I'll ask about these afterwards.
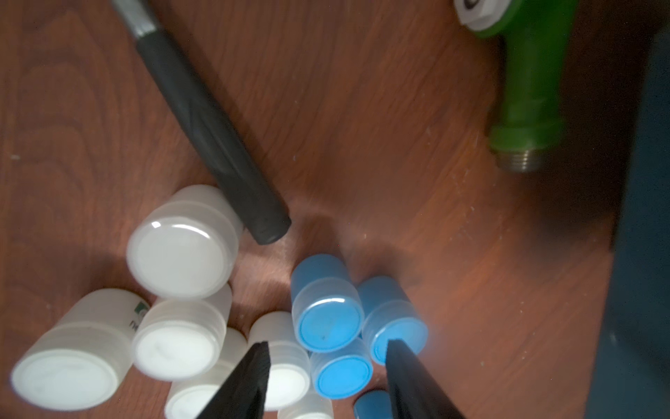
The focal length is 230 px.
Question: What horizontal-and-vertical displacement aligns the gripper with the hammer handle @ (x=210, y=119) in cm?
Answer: left: 4.6 cm, then up: 7.8 cm

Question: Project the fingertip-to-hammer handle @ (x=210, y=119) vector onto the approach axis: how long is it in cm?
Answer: 3.4 cm

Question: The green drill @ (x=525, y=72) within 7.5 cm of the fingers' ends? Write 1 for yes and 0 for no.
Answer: 0

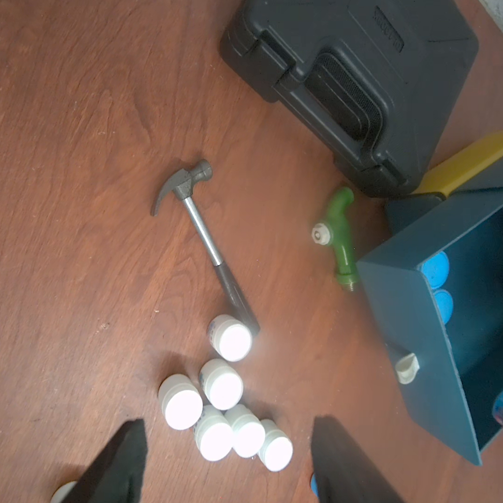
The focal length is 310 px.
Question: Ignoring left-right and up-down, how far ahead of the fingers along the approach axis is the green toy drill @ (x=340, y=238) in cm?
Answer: 24.6 cm

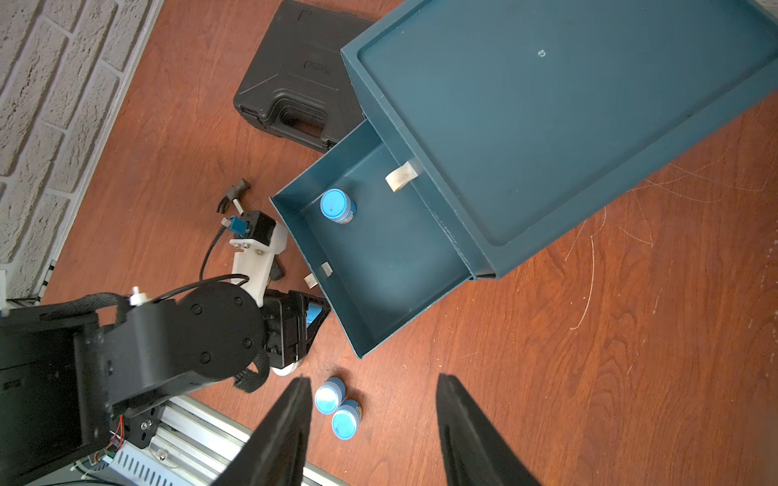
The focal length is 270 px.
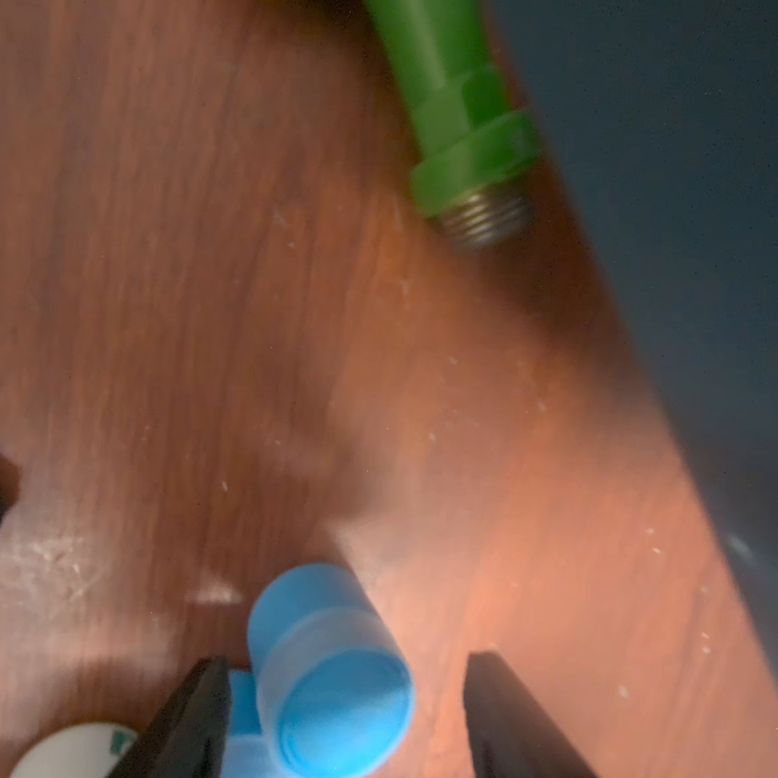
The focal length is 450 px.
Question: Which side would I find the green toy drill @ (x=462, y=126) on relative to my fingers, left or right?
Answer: right

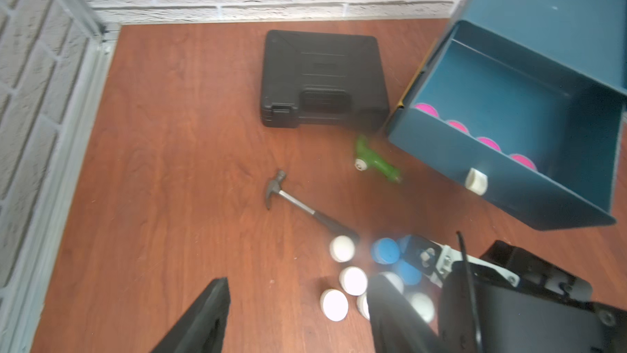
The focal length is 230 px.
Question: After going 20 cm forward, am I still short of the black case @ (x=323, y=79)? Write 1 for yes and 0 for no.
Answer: 1

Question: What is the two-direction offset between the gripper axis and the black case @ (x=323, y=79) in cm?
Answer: right: 4.3 cm, then up: 0.9 cm

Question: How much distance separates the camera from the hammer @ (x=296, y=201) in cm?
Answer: 38.8 cm

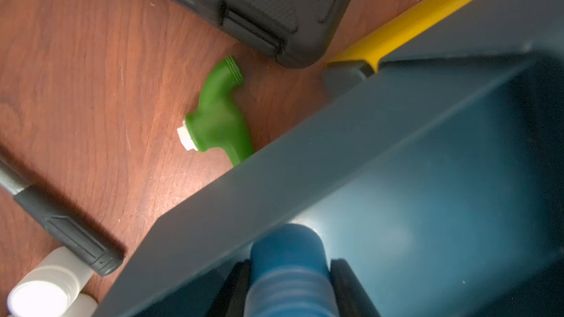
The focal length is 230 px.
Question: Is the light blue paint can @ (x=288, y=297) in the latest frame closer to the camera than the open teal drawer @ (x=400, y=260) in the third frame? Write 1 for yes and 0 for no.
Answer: 1

